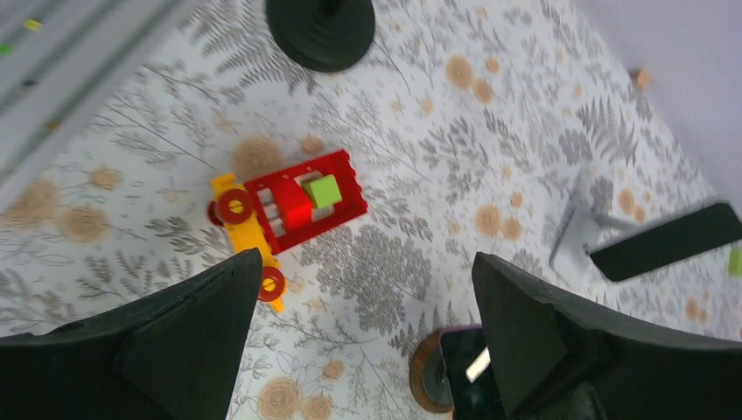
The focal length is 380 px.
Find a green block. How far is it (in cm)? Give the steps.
Pixel: (323, 192)
Opposite edges: (310, 196), (338, 187)
Span in pixels = √((338 − 310)² + (196 − 187)²) = 29 px
Real span ≈ 2.7 cm
Distance from the camera = focal length × real span ÷ span in pixels = 380 × 2.7 ÷ 29 = 35.4 cm
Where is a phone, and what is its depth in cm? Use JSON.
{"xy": [683, 235], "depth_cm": 41.9}
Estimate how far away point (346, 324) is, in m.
0.38
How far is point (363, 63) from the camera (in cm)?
39.5
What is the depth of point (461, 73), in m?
0.45
